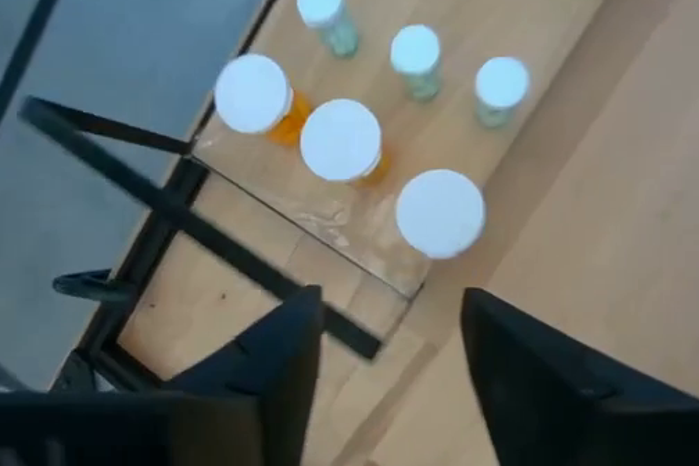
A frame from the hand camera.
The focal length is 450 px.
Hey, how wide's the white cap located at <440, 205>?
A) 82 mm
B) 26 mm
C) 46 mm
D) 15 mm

C

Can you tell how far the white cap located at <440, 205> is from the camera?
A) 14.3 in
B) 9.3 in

B

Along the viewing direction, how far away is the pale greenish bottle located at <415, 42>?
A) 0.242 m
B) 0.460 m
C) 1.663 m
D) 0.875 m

A

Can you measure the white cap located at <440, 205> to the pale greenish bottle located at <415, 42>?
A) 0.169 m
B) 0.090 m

B

